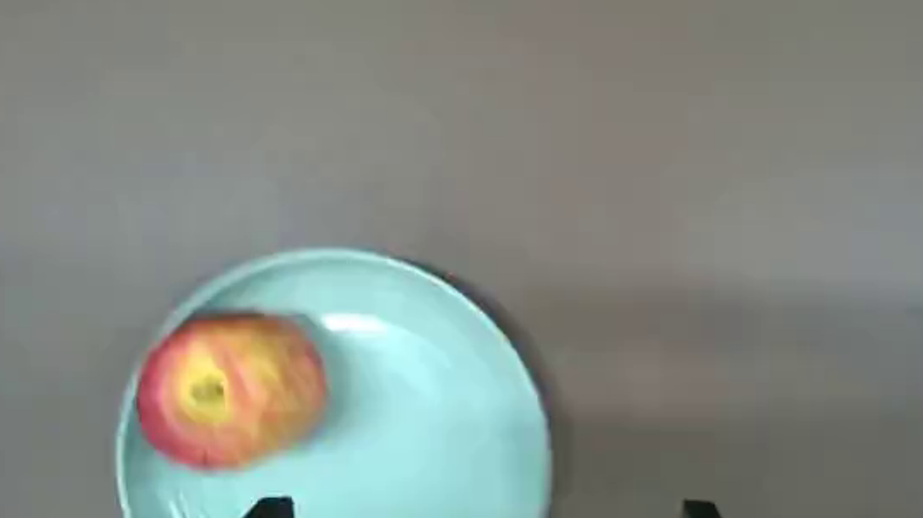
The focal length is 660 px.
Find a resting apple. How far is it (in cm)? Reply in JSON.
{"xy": [234, 384], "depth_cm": 27.3}
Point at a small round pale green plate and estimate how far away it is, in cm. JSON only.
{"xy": [418, 486], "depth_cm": 32.5}
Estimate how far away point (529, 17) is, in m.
0.329
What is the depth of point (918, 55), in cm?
33.5
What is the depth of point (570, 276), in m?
0.334
